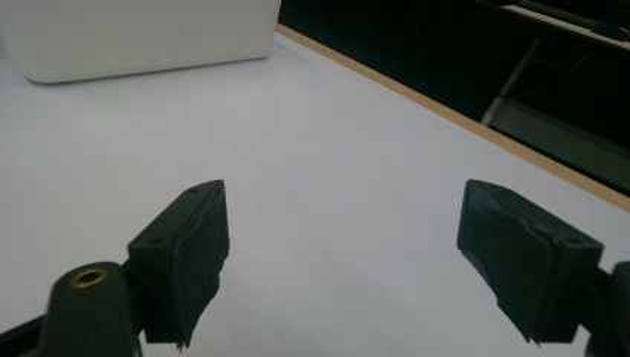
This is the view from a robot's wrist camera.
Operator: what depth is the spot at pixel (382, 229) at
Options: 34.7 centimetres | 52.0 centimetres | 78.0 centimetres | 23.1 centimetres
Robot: 23.1 centimetres
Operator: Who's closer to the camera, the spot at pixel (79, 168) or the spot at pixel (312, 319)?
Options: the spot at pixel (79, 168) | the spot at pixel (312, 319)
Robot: the spot at pixel (312, 319)
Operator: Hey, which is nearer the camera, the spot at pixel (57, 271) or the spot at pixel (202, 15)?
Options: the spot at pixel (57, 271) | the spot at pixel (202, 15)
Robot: the spot at pixel (57, 271)
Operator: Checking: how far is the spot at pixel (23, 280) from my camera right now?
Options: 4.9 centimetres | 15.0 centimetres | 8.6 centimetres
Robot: 15.0 centimetres
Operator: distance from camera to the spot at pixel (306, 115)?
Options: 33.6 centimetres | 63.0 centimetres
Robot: 33.6 centimetres
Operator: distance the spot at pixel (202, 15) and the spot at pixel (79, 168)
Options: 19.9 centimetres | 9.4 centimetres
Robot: 19.9 centimetres
